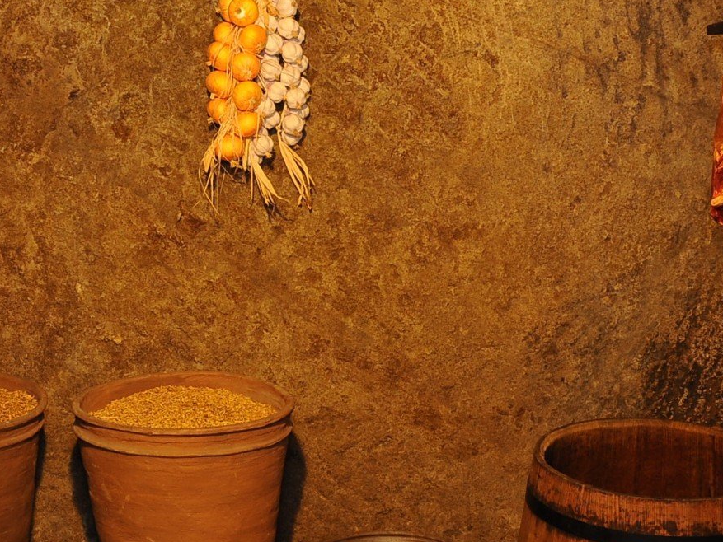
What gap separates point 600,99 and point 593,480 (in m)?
1.19

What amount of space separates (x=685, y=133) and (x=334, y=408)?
4.70 ft

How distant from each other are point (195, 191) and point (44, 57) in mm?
634

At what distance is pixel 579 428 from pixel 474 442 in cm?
52

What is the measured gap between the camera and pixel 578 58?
15.2 ft

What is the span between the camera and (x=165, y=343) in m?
4.79

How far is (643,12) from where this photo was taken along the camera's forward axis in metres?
4.60

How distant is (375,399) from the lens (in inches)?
189

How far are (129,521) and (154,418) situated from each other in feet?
1.02

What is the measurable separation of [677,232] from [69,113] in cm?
196

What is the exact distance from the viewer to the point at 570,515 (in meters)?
3.86

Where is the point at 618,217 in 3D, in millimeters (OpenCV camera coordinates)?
(811, -169, 4643)

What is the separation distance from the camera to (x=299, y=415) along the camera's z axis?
190 inches

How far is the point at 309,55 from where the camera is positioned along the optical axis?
4.75 metres

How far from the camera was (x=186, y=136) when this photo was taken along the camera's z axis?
4731 millimetres

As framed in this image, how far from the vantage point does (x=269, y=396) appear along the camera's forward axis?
451cm

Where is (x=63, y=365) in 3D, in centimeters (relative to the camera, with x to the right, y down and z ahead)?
(-97, 31, 475)

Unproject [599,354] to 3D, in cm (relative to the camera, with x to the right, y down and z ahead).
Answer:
(77, 27, 471)
